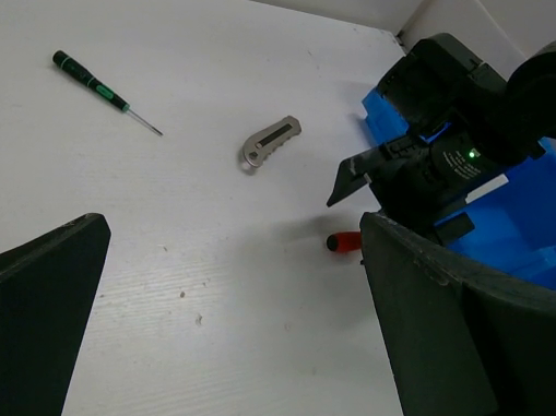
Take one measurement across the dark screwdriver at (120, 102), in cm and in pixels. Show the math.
Actual size: about 14.4 cm
Endpoints: (54, 54), (162, 133)
Size in the image = sqrt((162 - 54)^2 + (133 - 54)^2) = 134 px
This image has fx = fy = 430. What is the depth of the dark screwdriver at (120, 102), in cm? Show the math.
Distance from the camera = focal length * actual size / size in the image = 430 * 14.4 / 134 = 46.2 cm
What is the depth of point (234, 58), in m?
0.616
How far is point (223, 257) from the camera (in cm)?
42.7
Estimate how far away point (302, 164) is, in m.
0.549
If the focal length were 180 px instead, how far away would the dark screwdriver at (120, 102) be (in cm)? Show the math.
Distance from the camera = focal length * actual size / size in the image = 180 * 14.4 / 134 = 19.3 cm
